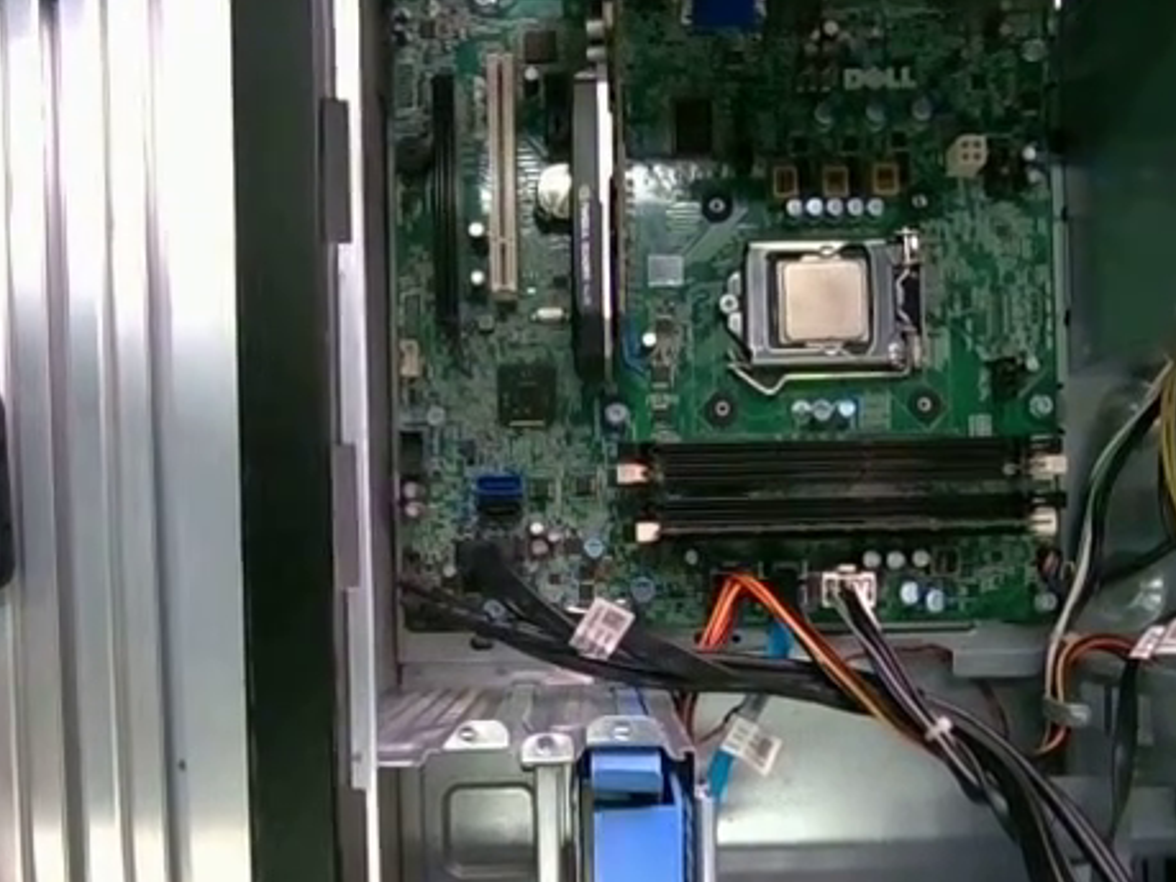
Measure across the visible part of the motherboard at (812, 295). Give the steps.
Real size ≈ 24.4 cm
Edge pixels: (395, 300), (1056, 293)
Size in pixels = √((1056 - 395)² + (300 - 293)²) = 661 px
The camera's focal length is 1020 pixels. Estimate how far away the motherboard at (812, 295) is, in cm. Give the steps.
Distance = focal length · real size / size in pixels = 1020 · 24.4 / 661 = 37.7 cm
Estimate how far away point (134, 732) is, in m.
0.392
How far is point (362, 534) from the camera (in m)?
0.223
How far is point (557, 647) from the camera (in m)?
0.313
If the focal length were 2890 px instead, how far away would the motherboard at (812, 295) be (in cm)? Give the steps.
Distance = focal length · real size / size in pixels = 2890 · 24.4 / 661 = 106.7 cm
